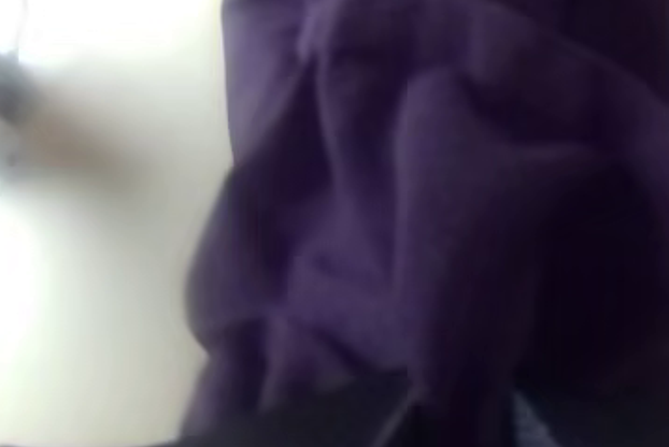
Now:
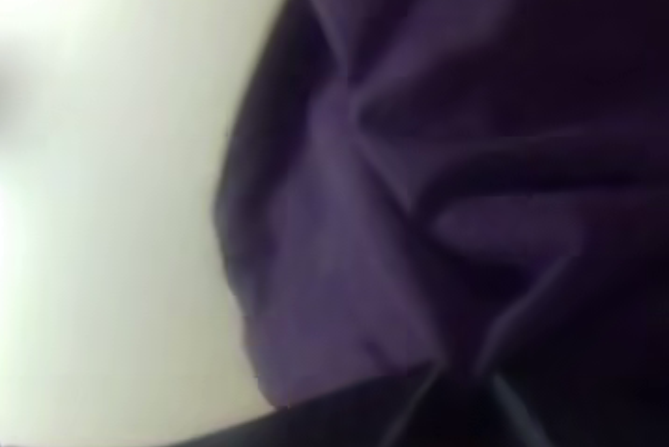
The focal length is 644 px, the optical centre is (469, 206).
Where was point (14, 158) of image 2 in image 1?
[131, 276]
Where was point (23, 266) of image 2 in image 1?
[109, 403]
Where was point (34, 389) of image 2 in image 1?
out of view
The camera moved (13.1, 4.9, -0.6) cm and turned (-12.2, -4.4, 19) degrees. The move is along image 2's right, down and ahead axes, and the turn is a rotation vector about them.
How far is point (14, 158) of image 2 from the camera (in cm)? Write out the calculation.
Same point in image 1: (131, 276)
Lens distortion: too large to triangulate
Depth by eye: about 30.2 cm
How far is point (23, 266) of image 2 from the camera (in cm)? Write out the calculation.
Same point in image 1: (109, 403)
Lens distortion: too large to triangulate
Depth by eye: about 29.7 cm
